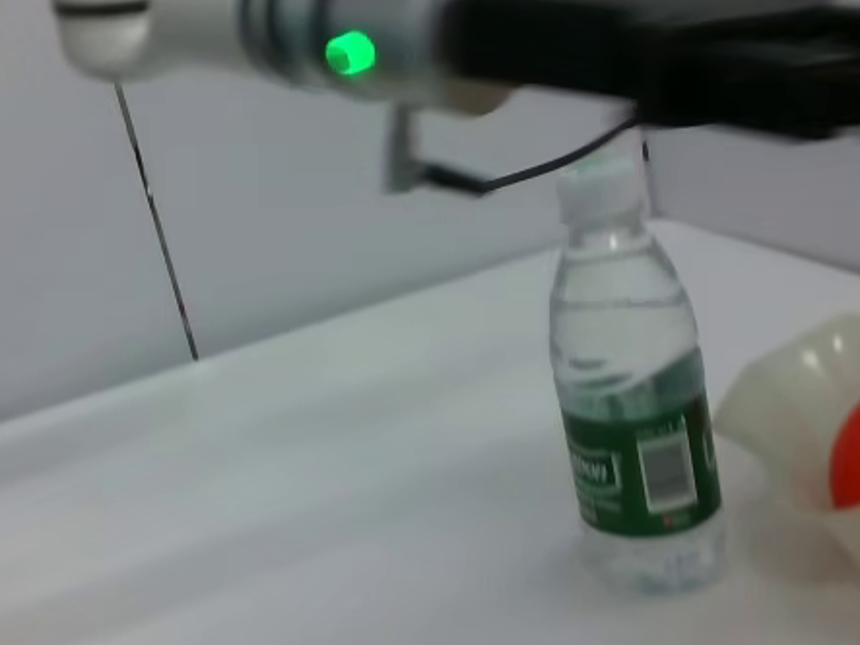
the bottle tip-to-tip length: 7.1 inches.
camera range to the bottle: 18.1 inches.
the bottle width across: 2.2 inches.
